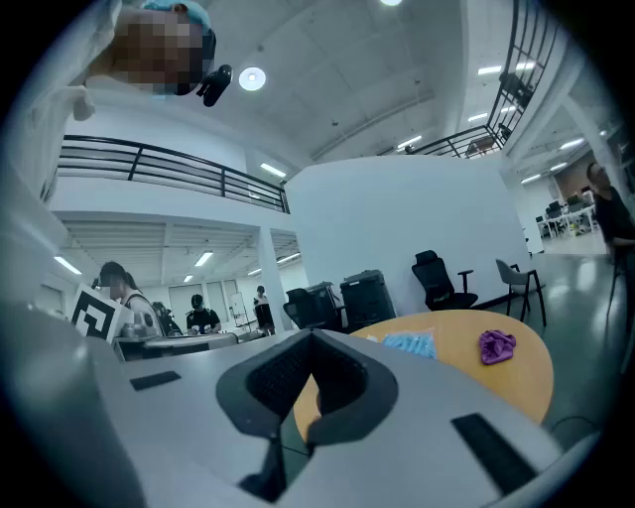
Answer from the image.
I need to know which of point column 280, row 301 and point column 296, row 296 is farther from the camera.
Point column 280, row 301 is the more distant one.
farther from camera: point column 391, row 334 or point column 275, row 169?
Point column 275, row 169.
Which one is farther, camera-wise: point column 246, row 179 or point column 391, row 135?
Point column 391, row 135 is the more distant one.
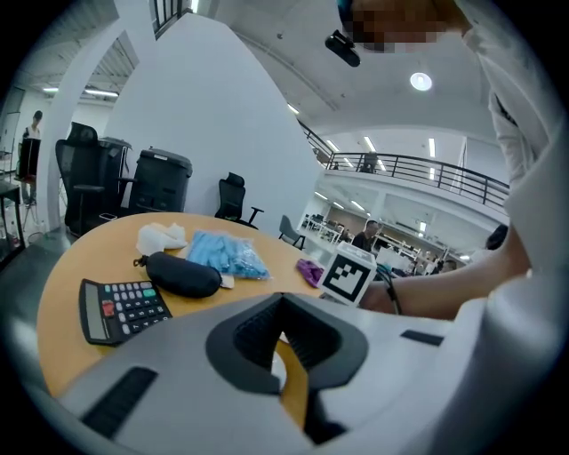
I need to know which of point column 275, row 189 and point column 308, row 181 is farther from the camera.
Point column 308, row 181 is the more distant one.
farther from camera: point column 196, row 239 or point column 233, row 122?
Point column 233, row 122.
Which one is farther, camera-wise: point column 382, row 146 or point column 364, row 239?
Point column 382, row 146 is the more distant one.
